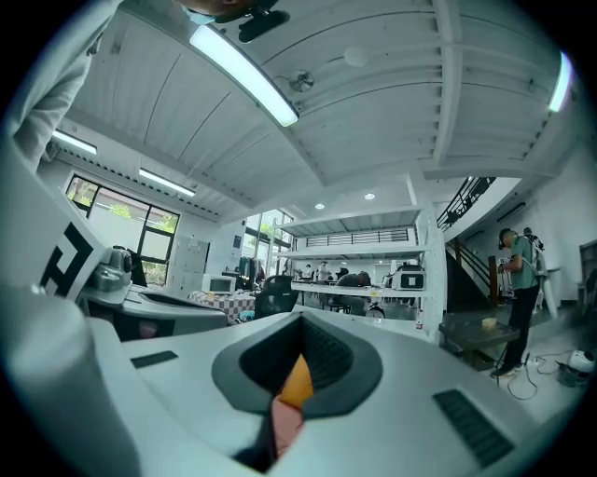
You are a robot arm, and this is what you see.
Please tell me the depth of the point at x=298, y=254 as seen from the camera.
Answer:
70.6 in
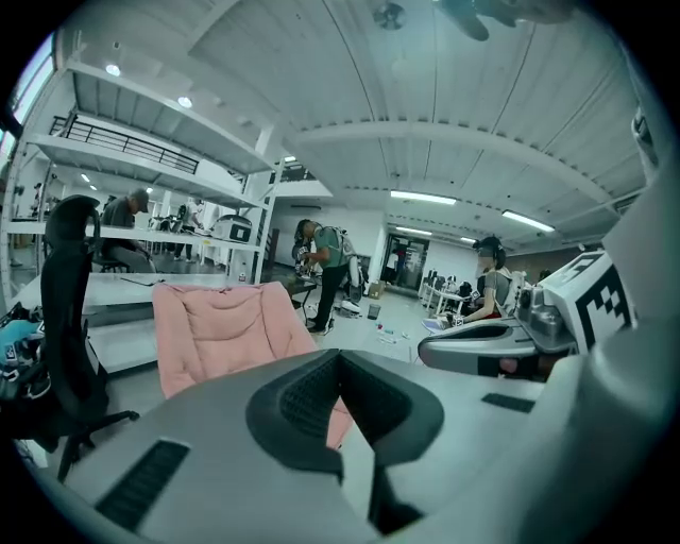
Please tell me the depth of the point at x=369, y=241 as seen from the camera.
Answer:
187.9 in
